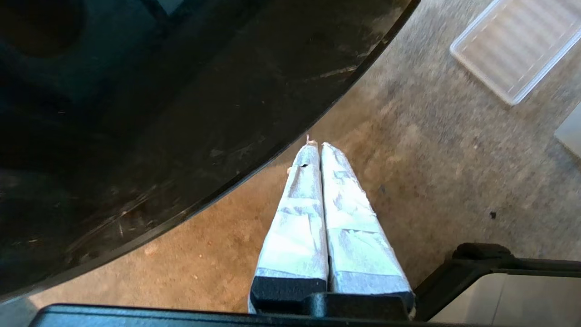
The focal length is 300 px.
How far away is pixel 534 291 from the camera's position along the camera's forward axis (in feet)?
1.113

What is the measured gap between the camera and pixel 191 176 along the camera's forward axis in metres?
0.178

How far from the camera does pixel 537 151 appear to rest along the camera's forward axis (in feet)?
1.998

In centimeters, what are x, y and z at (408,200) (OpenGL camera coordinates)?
(24.2, -6.6, -60.4)

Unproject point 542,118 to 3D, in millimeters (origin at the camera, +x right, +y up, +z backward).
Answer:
(532, 107, -615)

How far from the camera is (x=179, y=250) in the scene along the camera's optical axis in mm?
599

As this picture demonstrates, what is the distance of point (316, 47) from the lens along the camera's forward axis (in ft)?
0.602

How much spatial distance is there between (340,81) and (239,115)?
0.065 meters

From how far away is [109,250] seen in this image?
0.172m

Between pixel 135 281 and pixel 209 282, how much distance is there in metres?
0.152

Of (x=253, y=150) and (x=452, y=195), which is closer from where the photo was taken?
(x=253, y=150)

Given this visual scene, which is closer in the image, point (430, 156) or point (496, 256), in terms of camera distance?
point (496, 256)

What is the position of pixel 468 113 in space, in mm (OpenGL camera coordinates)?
(377, 117, -618)

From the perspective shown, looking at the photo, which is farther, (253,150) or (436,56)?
(436,56)

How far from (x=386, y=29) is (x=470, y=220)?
554 mm

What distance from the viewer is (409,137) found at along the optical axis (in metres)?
0.616

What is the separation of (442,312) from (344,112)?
0.407 m

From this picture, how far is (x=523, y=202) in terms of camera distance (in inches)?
23.60

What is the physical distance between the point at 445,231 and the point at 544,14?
0.521 m

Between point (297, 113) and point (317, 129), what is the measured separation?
17.52 inches

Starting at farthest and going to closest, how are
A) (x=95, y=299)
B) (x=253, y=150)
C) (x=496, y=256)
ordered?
(x=95, y=299) → (x=496, y=256) → (x=253, y=150)

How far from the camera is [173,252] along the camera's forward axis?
59.9cm

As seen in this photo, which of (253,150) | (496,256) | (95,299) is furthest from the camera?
(95,299)
